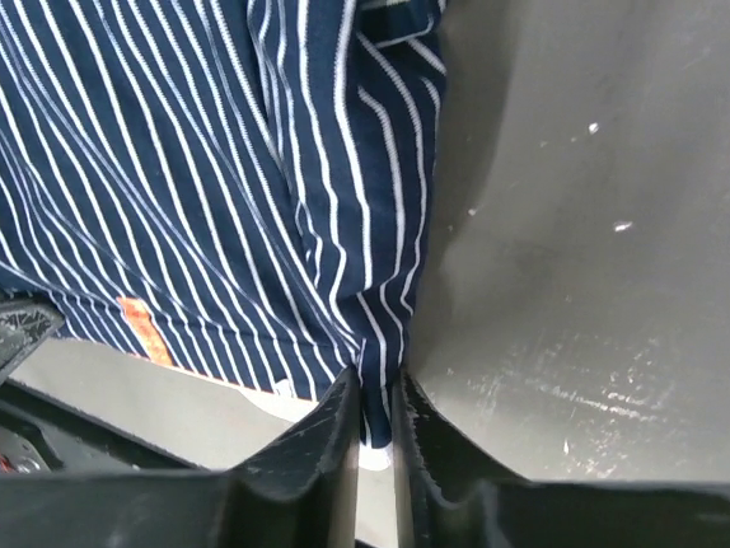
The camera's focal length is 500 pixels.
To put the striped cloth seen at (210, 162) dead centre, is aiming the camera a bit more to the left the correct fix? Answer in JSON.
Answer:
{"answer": "yes"}
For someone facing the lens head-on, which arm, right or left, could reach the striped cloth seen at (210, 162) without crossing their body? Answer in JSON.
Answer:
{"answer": "right"}
